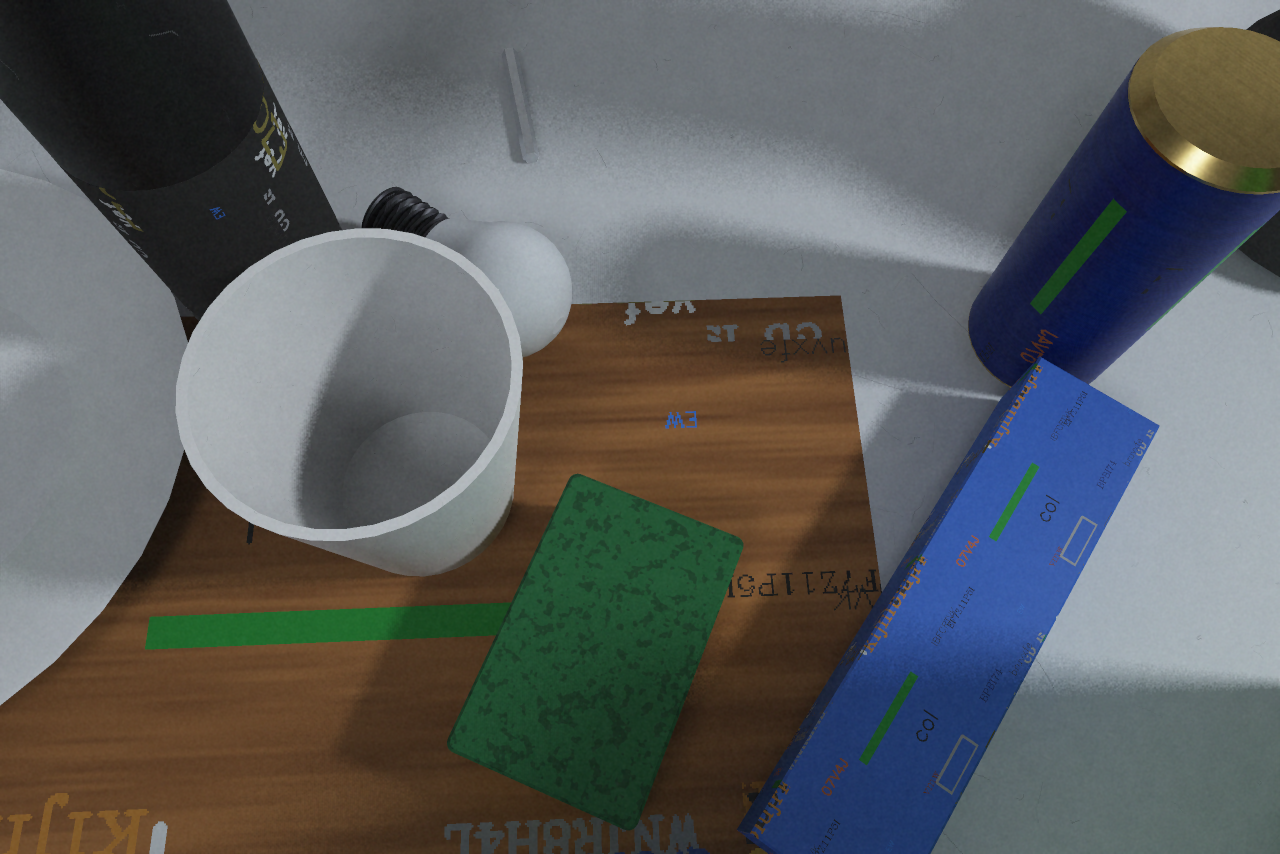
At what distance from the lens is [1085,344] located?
0.310 meters

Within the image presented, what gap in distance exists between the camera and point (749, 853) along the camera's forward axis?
294 mm

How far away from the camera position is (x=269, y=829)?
295 millimetres

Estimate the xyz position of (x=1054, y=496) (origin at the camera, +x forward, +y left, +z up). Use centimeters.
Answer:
(29.9, -13.2, -2.2)

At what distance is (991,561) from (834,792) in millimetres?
86

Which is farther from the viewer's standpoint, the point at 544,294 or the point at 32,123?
the point at 544,294

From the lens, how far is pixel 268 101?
10.35 inches

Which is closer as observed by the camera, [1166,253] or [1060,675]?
[1166,253]

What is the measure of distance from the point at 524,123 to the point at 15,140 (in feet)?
0.699

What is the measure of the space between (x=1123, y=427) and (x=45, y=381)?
0.380 meters

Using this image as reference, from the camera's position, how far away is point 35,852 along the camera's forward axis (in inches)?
11.50

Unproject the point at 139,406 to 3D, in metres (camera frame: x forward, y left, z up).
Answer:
(0.334, 0.178, 0.007)

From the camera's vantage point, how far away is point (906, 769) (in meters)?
0.268

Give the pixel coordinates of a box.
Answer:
[955,627]

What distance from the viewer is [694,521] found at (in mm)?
294

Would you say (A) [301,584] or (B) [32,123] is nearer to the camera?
(B) [32,123]

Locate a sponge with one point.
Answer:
[598, 651]

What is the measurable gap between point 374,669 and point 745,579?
0.423 ft

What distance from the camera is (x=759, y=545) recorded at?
0.331m
